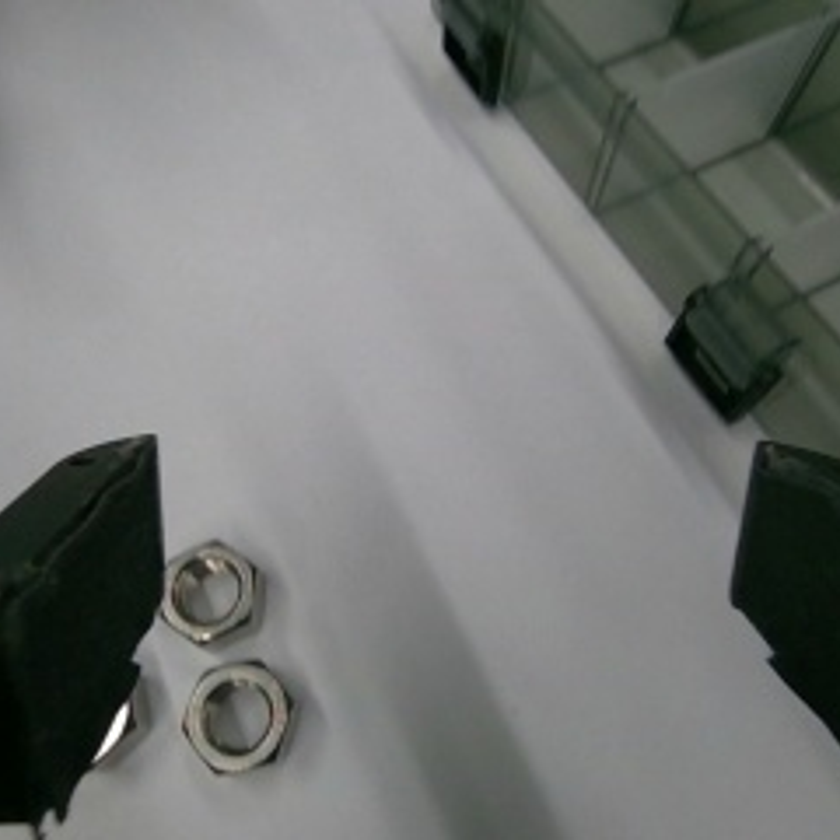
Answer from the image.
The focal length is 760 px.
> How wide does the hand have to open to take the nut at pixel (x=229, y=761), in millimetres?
Something like 22mm.
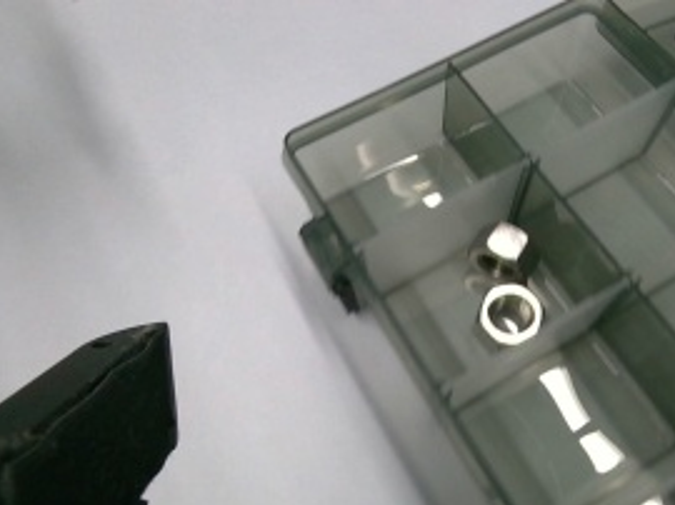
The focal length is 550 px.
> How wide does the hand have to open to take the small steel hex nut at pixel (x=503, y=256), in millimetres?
Something like 21mm.
